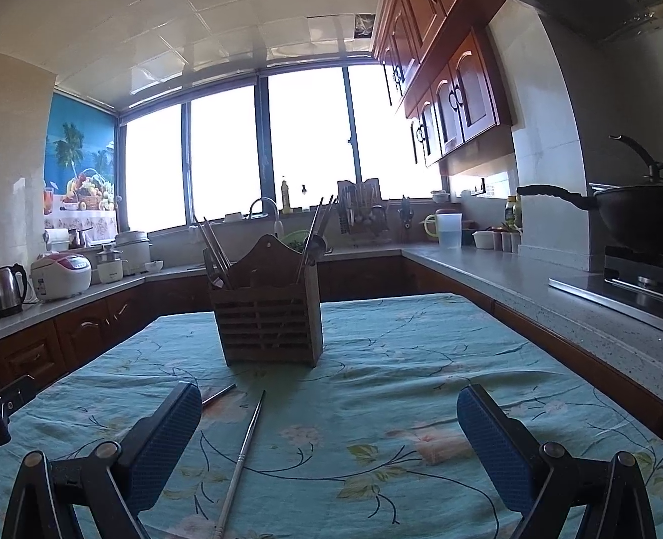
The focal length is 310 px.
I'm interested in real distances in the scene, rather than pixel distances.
- Determine the distance from the spot at pixel (477, 248) to the spot at pixel (324, 396). Use a full sentence.
- The segment joining the spot at pixel (477, 248) and the spot at pixel (324, 396) has a length of 105.8 cm.
- What depth would a depth sensor at the camera report for the spot at pixel (165, 256)? Use a full sentence.
- The z-distance from the camera to the spot at pixel (165, 256) is 194.2 cm.
- Which is nearest the camera out of the spot at pixel (510, 170) and the spot at pixel (324, 396)? Use a full sentence.
- Of the spot at pixel (510, 170) and the spot at pixel (324, 396), the one in front from the camera's view is the spot at pixel (324, 396).
- What's the z-distance of the spot at pixel (457, 215) from the camera? Use a full sentence.
- The spot at pixel (457, 215) is at a depth of 122.3 cm.
